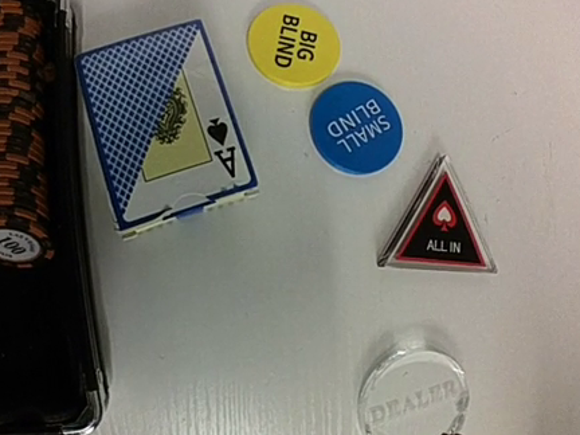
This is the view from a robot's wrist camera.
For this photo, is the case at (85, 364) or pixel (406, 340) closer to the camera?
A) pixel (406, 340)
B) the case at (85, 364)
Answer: B
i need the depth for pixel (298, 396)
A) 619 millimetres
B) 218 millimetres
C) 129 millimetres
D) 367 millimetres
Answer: B
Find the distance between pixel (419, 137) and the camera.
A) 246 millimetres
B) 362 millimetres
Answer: A
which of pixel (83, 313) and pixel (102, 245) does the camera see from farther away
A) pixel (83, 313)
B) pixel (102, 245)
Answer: B
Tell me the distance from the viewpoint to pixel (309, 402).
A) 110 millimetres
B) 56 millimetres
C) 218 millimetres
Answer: C
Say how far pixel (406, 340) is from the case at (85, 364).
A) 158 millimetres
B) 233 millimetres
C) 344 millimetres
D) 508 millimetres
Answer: A
